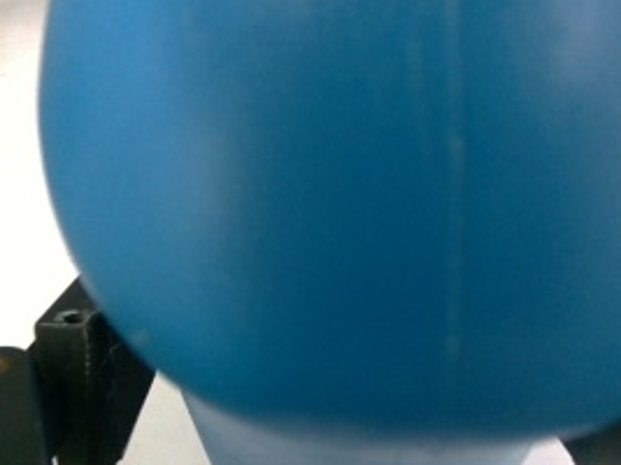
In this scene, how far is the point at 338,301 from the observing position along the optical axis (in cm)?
4.9

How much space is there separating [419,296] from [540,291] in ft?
0.038

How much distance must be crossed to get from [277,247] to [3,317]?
0.644 ft

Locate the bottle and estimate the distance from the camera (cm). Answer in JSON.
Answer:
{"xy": [403, 189], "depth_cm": 4.6}

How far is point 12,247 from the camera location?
0.722 ft

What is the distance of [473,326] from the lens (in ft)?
0.165

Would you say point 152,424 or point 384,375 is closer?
point 384,375

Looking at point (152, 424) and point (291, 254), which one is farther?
point (152, 424)

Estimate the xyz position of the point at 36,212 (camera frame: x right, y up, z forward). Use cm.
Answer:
(-13.2, 1.0, 23.3)

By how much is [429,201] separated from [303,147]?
12mm

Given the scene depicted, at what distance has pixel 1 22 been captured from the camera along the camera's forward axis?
34.5 centimetres

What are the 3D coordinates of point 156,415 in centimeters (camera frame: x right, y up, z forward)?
(-5.4, -6.4, 17.3)

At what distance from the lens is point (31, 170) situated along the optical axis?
251mm

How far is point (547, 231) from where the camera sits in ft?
0.155

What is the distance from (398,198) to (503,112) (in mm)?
11

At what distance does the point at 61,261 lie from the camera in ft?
0.706

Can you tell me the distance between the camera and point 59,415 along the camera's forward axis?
6.8 centimetres

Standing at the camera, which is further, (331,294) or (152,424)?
(152,424)
